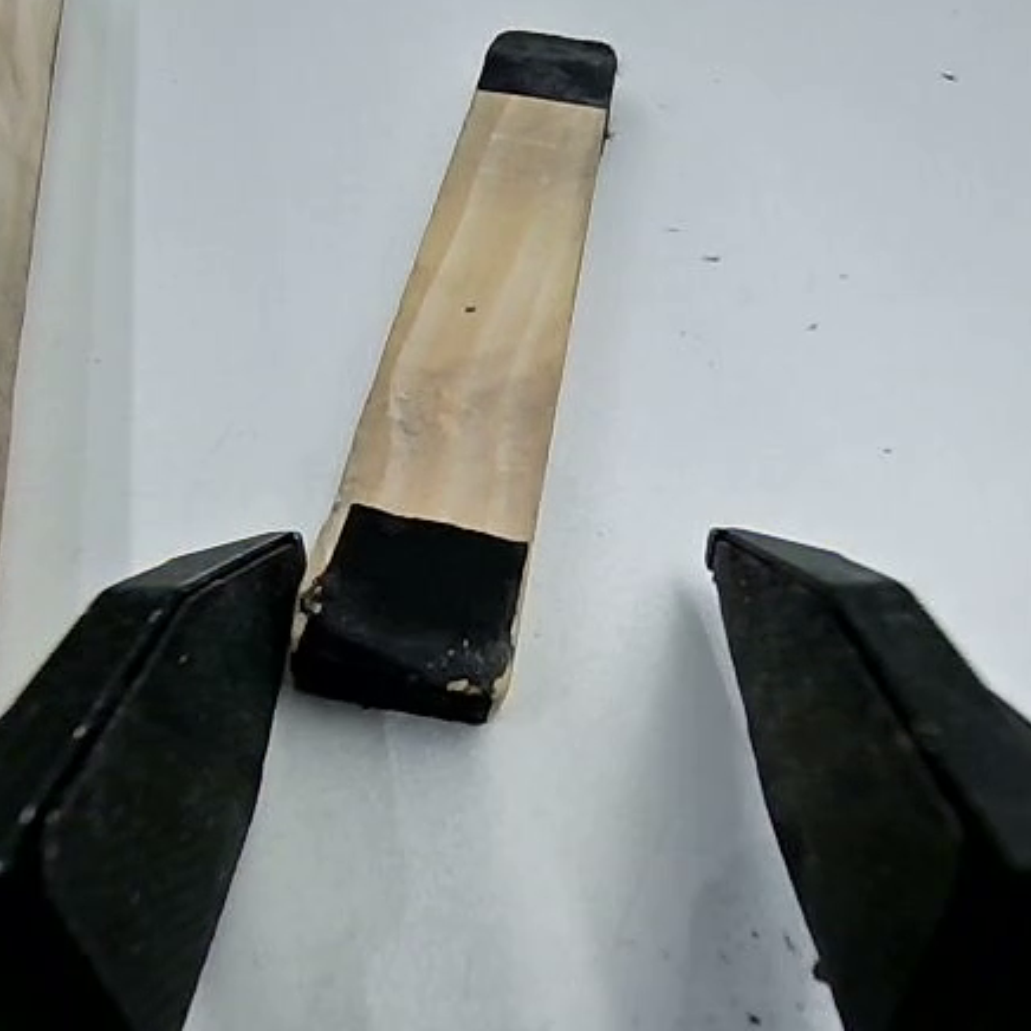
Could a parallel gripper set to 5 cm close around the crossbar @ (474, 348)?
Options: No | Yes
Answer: Yes
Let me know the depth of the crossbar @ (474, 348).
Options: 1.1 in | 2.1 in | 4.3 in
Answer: 4.3 in
